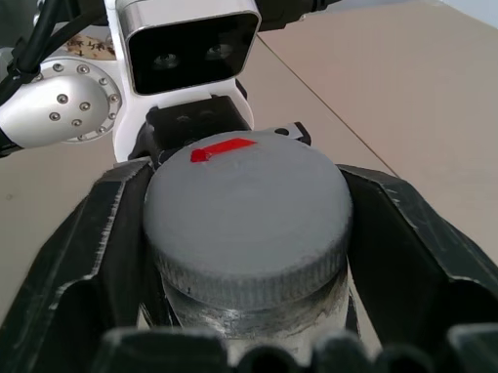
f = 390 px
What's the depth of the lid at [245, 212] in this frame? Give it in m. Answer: 0.08 meters
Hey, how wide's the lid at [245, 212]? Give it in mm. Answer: 43 millimeters
